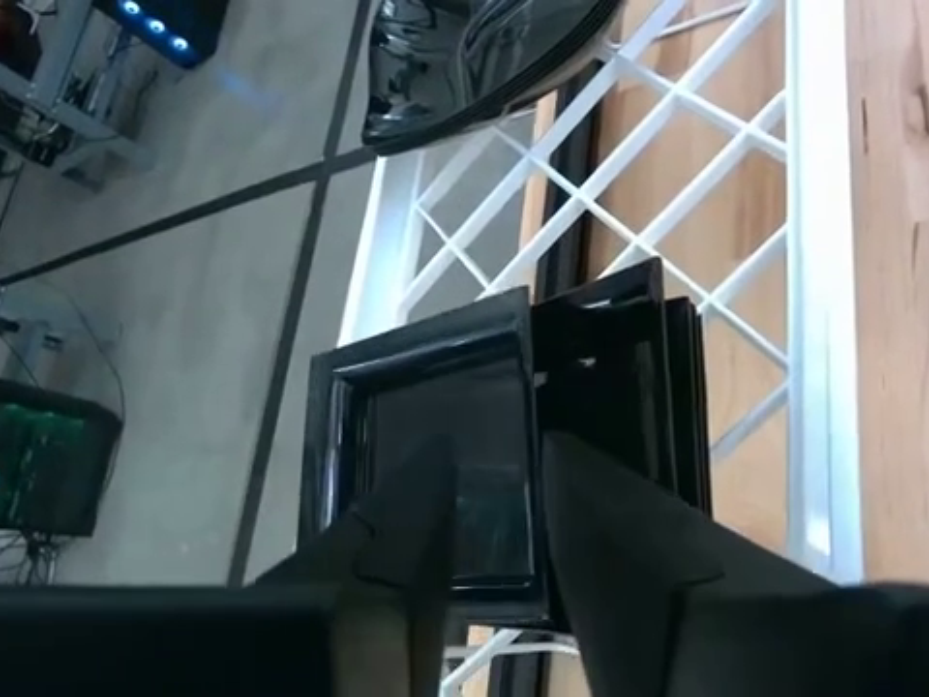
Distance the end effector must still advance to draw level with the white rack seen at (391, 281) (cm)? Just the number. 10.5
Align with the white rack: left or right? left
